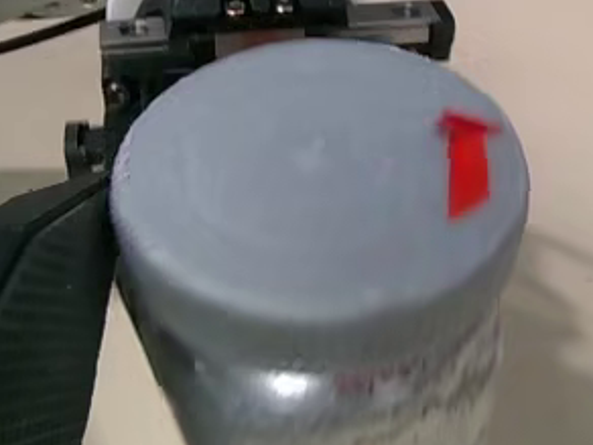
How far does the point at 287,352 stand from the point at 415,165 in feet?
0.083

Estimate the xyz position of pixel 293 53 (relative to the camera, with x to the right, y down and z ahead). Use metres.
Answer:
(-0.001, -0.022, 0.104)

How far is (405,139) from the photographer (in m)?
0.092

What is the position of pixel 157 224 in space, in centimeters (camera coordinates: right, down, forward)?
(-1.5, 0.0, 8.6)

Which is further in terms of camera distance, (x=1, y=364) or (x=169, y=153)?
(x=169, y=153)

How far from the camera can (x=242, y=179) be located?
0.291 feet

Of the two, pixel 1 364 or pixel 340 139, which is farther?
pixel 340 139

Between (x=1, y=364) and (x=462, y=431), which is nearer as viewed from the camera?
(x=1, y=364)

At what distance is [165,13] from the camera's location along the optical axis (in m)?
0.161

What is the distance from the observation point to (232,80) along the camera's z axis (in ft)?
0.329

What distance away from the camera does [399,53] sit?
4.07 inches

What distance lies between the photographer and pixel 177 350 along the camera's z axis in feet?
0.284

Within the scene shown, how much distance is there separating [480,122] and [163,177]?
0.122ft

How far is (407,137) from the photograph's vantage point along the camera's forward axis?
0.301 ft

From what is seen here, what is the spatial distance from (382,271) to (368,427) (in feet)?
0.054

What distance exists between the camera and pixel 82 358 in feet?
0.268

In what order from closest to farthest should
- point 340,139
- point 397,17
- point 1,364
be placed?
1. point 1,364
2. point 340,139
3. point 397,17

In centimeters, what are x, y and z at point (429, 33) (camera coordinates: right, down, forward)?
(2.8, -4.1, 16.9)

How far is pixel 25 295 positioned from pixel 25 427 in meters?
0.011

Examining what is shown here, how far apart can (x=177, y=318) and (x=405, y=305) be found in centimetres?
2.3

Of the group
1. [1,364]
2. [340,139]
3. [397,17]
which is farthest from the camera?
[397,17]

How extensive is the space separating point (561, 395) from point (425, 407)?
0.229 metres

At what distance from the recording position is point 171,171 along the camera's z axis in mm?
91
